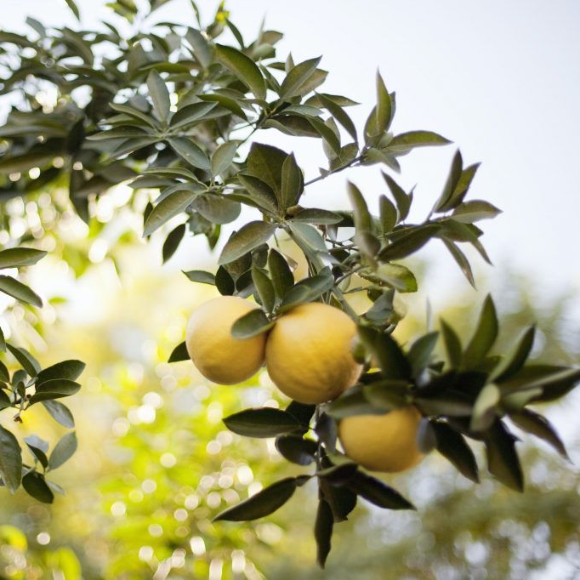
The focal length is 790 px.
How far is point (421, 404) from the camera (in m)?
0.520
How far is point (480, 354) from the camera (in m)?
0.512
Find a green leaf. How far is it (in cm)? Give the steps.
Location: (260, 503)
Edge pixels: (213, 520), (296, 484)
Size in pixels = sqrt((296 - 213)**2 + (520 - 484)**2) = 90 px
Real size ~ 6.8 cm
Distance from the camera = focal length * real size / size in pixels = 790 * 6.8 / 90 = 59.7 cm
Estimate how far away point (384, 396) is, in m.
0.507
